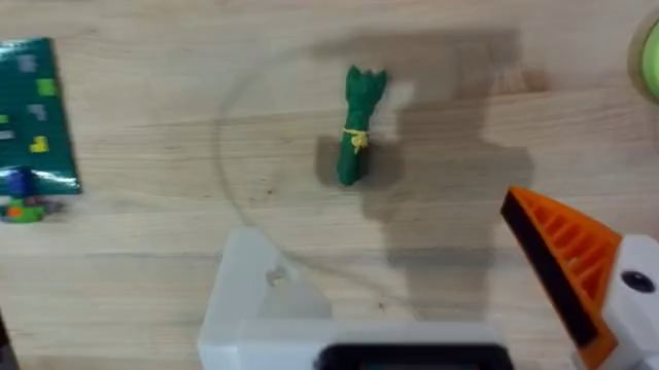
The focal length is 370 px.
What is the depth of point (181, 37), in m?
0.353
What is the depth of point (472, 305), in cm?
36.3
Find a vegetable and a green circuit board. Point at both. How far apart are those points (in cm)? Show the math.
Vegetable: at (358, 125), depth ≈ 32.2 cm
Green circuit board: at (40, 117), depth ≈ 39.2 cm
Difference across the image ≈ 32.8 cm
Depth difference = 39.2 - 32.2 = 7.0 cm
Distance = sqrt(difference across the image^2 + depth difference^2) = sqrt(32.8^2 + 7.0^2) = 33.5 cm
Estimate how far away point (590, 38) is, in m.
0.297
